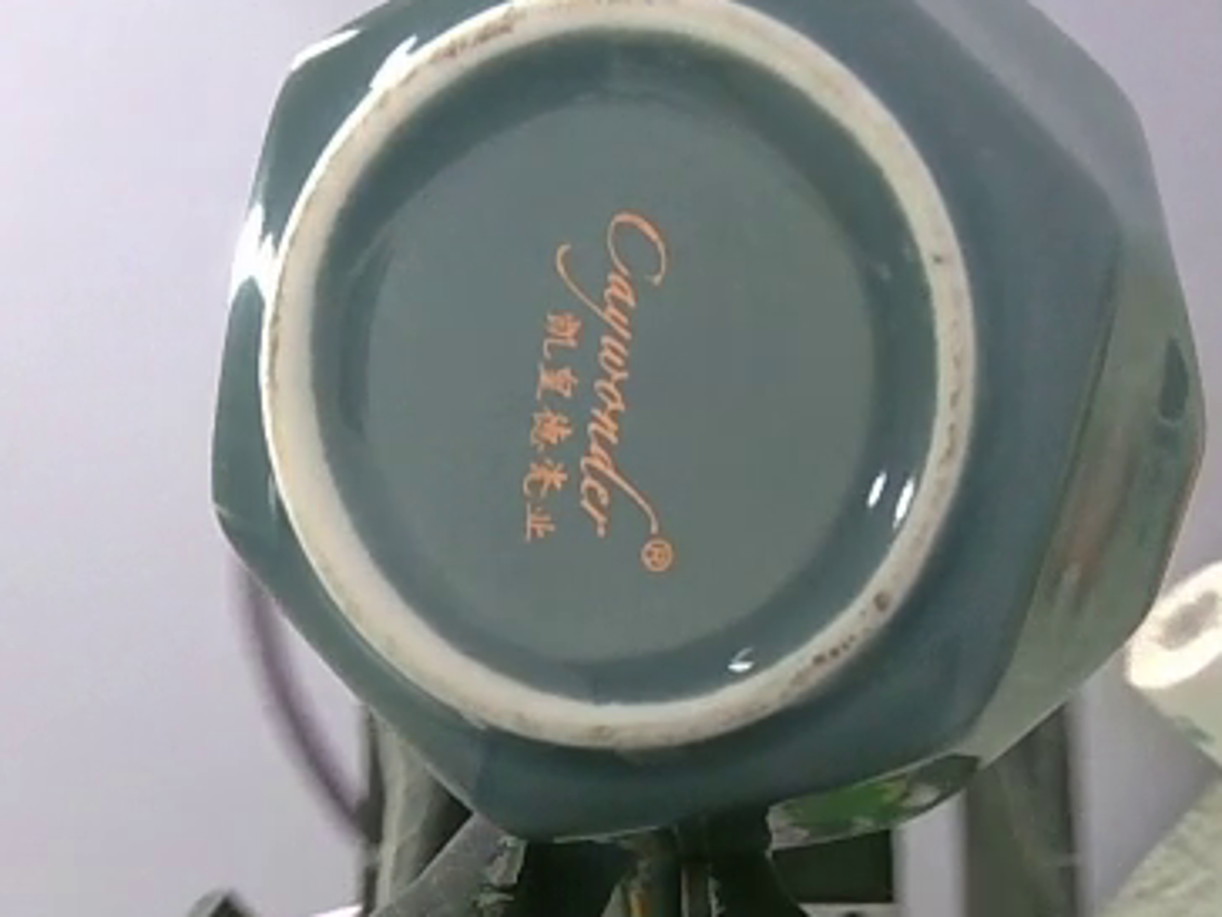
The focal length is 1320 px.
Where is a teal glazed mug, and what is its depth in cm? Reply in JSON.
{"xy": [710, 441], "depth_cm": 7.7}
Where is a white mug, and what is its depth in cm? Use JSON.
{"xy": [1216, 636], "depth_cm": 76.1}
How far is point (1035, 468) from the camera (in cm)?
7.8
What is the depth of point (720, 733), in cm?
8.4
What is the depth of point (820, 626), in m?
0.08
